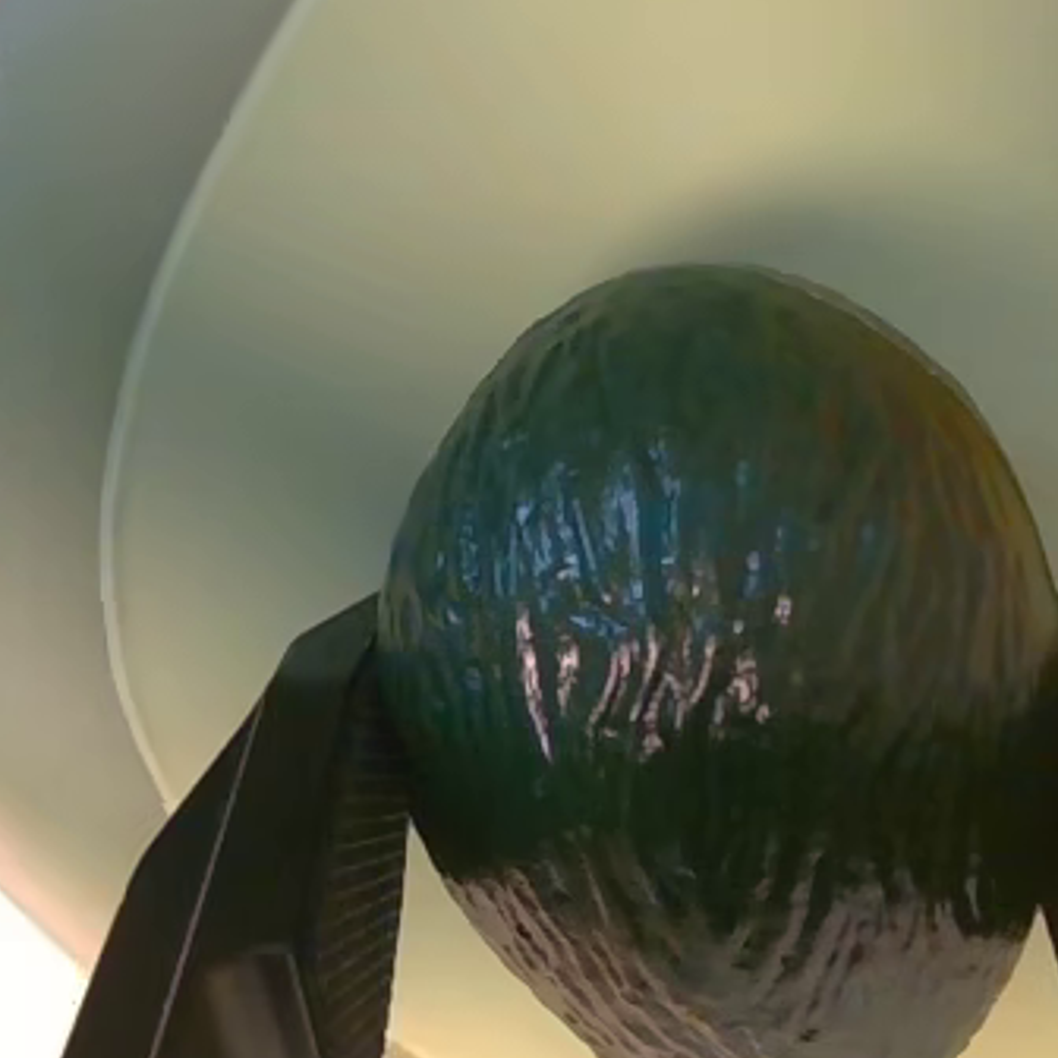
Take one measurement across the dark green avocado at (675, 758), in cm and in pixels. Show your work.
Actual size ≈ 6.1 cm
Endpoints: (487, 938), (1000, 450)
Apparent size = √((1000 − 487)² + (938 − 450)²) = 708 px
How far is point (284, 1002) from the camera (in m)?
0.083
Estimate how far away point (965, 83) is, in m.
0.130
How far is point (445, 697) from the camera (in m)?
0.101
